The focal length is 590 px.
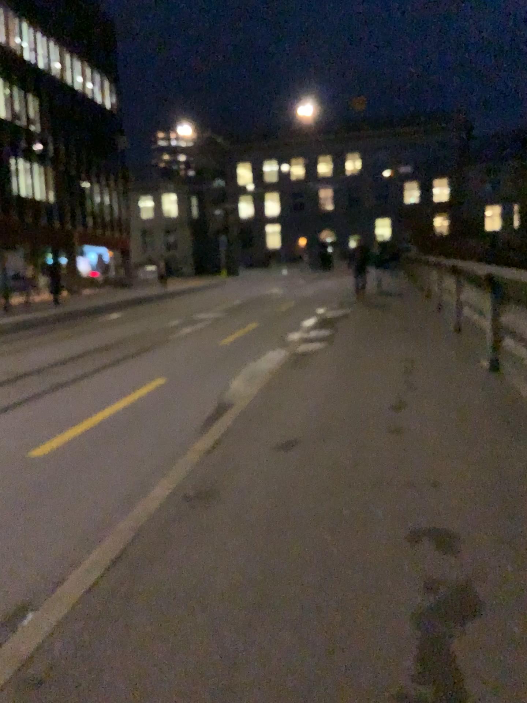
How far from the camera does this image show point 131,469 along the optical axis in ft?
14.4

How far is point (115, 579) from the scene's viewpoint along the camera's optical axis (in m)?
2.75

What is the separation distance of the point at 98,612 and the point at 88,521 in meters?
1.13

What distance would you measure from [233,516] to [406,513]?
948mm

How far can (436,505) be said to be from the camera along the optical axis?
324cm

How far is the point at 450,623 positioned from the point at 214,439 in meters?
2.89

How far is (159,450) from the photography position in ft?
15.6

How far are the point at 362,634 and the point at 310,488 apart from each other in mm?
1450

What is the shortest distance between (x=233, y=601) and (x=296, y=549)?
1.66ft

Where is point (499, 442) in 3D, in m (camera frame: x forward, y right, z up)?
(4.11, 1.64, -0.68)

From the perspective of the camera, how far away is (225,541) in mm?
3039

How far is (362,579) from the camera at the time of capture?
2.58 m

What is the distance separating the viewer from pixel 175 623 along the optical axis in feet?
7.78

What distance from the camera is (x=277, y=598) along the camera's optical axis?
8.17 ft

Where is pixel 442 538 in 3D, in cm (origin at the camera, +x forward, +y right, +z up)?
(288, 87, -94)

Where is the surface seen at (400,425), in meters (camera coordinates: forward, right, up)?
(4.76, 1.11, -0.66)

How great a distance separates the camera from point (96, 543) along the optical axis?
10.8ft
